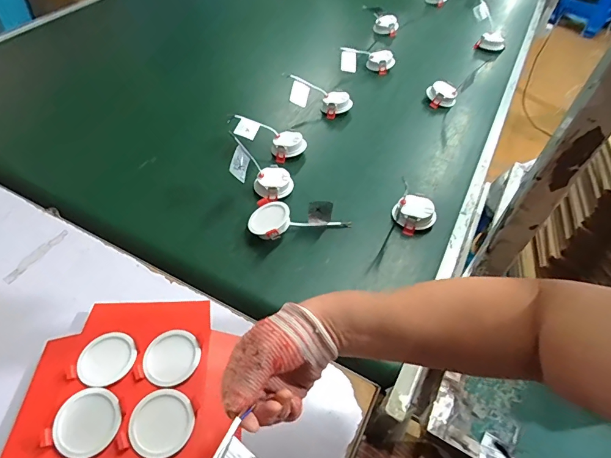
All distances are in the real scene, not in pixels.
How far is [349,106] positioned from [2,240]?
0.756 metres

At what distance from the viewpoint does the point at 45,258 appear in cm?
61.6

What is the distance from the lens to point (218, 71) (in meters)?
1.452

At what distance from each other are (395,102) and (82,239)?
0.788m

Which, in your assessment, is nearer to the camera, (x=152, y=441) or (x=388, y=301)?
(x=388, y=301)

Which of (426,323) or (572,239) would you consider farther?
(572,239)

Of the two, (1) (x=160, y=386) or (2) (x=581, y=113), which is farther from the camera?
(1) (x=160, y=386)

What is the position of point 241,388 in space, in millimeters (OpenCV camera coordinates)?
(-56, 137, 343)

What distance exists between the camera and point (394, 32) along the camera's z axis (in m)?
1.281

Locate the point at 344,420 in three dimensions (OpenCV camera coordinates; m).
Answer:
(0.046, 0.236, 0.505)

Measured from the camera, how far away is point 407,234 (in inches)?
28.39

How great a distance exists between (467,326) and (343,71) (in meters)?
0.894

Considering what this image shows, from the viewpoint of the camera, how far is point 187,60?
4.899ft

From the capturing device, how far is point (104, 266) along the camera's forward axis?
612 mm

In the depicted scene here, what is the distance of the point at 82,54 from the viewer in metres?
1.445

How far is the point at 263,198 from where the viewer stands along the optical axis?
698 millimetres

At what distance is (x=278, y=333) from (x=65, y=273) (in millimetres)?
426

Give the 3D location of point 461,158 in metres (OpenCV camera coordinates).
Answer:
(0.325, -0.148, 0.887)

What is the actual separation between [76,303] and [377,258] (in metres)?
0.471

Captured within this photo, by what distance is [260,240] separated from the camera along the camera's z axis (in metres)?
0.662

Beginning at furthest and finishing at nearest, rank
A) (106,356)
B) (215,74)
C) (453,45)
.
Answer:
(215,74) → (453,45) → (106,356)

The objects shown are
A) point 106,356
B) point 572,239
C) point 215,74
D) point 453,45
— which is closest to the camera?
point 106,356

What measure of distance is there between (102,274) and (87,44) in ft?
4.121
